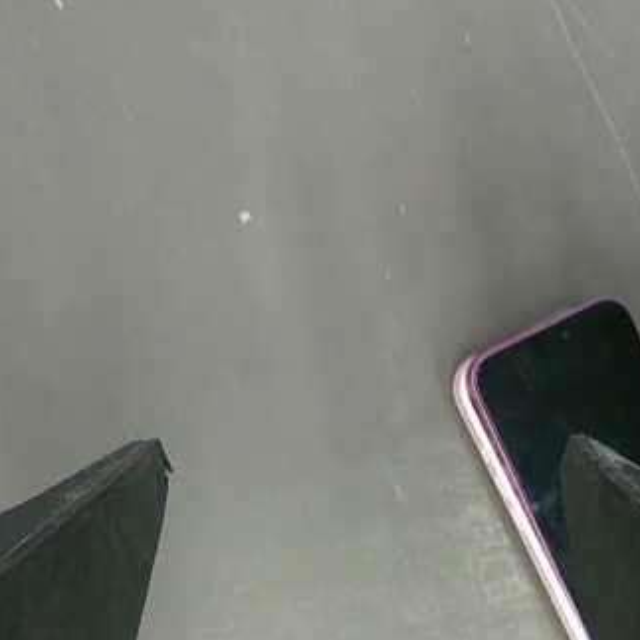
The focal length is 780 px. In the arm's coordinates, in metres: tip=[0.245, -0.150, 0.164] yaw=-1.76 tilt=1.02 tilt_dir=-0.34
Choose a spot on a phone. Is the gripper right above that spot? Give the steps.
Phone: at (575, 373)
Spot straight below the gripper: (270, 461)
Error right in the image ≈ 0.117 m
Error up in the image ≈ 0.035 m
Image right, in the arm's axes = (cos(yaw), sin(yaw)) = (cos(-1.76), sin(-1.76)) = (-0.188, -0.982)
Image up, in the arm's axes = (-sin(yaw), cos(yaw)) = (0.982, -0.188)
Move = error right × image right + error up × image up = 0.117 × (-0.188, -0.982) + 0.035 × (0.982, -0.188) = (0.012, -0.121) m
New position = tip + move = (0.245, -0.150) + (0.012, -0.121) = (0.257, -0.271) m
Distance to move = √(0.012² + (-0.121)²) = 0.122 m
Lined up (within 0.02 m)? 0.122 ≥ 0.02, so no
